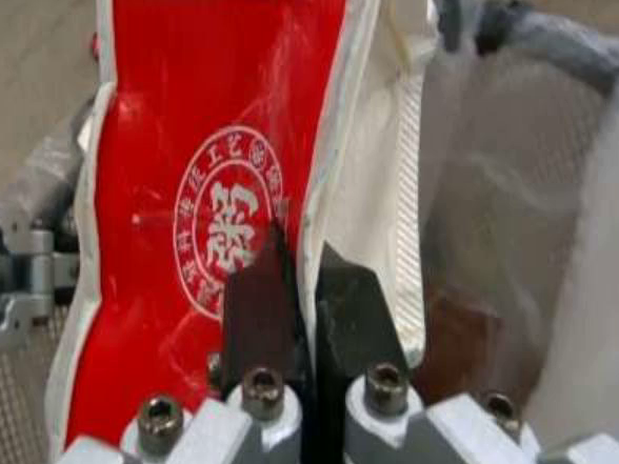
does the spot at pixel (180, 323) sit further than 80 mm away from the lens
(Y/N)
Y
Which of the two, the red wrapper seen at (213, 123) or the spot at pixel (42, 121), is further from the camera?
spot at pixel (42, 121)
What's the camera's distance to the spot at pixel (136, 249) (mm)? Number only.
142
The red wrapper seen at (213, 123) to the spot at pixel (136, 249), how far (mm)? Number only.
35
